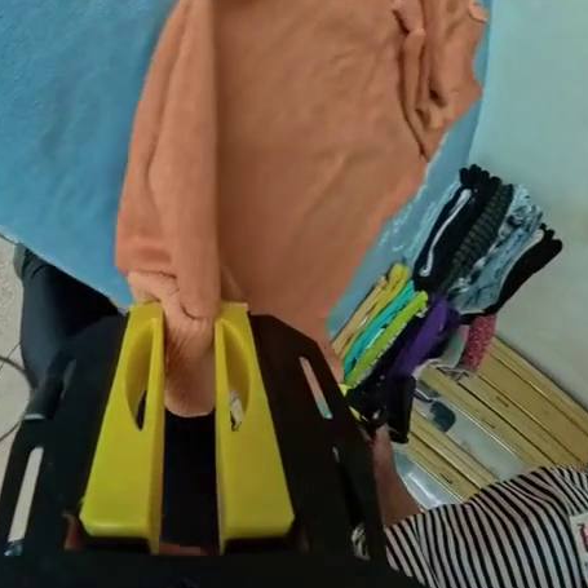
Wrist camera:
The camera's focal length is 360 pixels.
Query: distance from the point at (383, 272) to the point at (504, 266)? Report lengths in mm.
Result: approx. 554mm
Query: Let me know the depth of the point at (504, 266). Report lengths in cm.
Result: approx. 143.8cm
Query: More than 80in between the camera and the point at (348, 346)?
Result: nope
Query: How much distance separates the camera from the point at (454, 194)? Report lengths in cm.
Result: approx. 164.7cm
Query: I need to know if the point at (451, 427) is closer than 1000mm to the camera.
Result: nope
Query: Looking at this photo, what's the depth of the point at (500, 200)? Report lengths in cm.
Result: approx. 154.3cm
